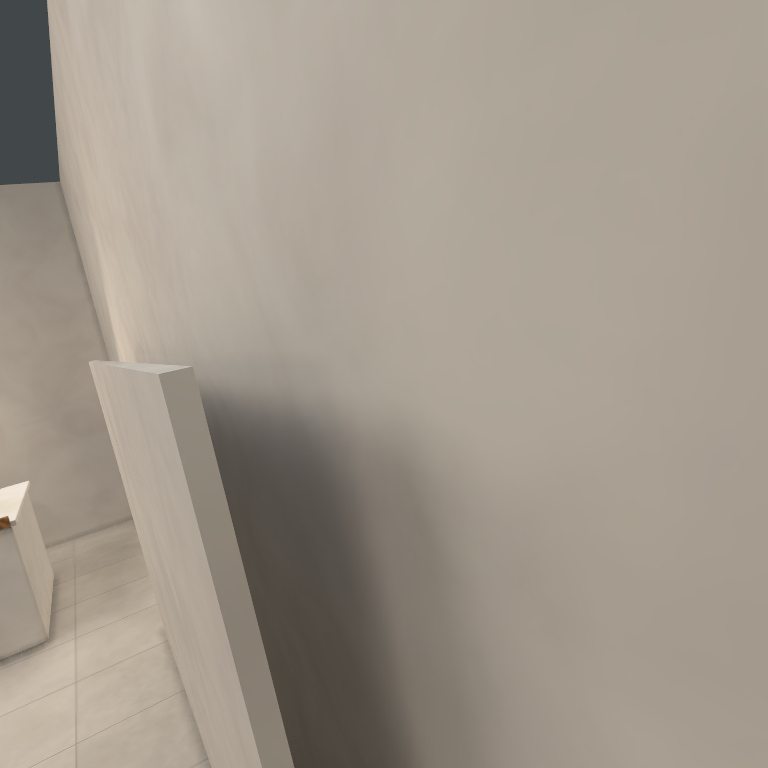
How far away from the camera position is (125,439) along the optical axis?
51.10 inches

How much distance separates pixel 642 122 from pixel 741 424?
0.149 m

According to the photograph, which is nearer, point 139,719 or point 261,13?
point 261,13

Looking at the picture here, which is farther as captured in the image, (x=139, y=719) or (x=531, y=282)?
(x=139, y=719)

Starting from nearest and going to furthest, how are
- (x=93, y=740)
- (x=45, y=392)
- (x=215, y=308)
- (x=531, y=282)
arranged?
1. (x=531, y=282)
2. (x=215, y=308)
3. (x=93, y=740)
4. (x=45, y=392)

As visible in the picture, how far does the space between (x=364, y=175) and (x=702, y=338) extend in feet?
1.043

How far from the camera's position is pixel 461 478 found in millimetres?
459

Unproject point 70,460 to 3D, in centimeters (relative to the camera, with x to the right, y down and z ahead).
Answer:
(-253.8, 61.9, 435.2)

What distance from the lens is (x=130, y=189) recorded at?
1.525 m

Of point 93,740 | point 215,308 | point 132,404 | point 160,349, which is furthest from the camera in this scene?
point 93,740

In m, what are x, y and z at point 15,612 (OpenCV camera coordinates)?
(-1.893, 1.174, 2.762)

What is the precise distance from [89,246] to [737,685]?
3760mm

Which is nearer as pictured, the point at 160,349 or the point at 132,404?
the point at 132,404

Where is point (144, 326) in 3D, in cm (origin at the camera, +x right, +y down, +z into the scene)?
(-89.3, -21.4, 200.4)

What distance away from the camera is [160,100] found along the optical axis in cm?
100.2

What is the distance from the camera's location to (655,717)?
33.9 cm

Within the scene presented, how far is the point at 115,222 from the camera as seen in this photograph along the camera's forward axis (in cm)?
198.1

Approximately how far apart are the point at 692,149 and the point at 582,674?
0.348m

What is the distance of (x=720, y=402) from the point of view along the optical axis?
256 mm

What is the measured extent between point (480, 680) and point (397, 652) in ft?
0.609

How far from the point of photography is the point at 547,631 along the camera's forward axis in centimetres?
41.0

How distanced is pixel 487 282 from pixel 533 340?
0.054m

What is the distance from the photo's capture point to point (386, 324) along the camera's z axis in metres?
0.502
